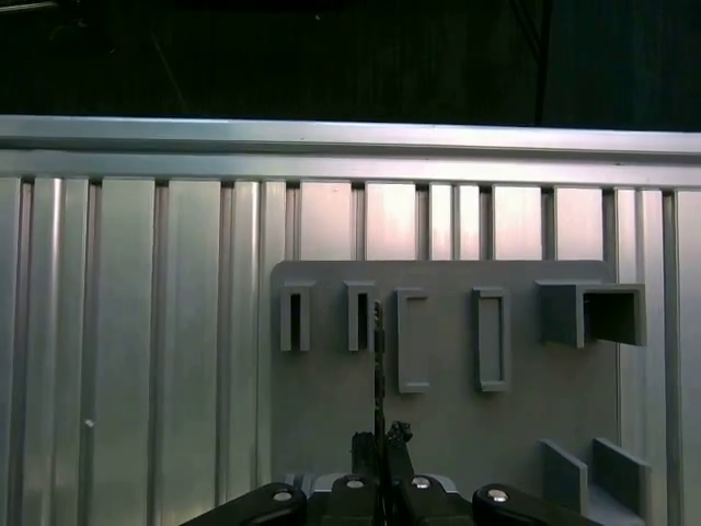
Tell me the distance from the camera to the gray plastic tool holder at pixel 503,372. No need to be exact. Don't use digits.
twenty-five centimetres
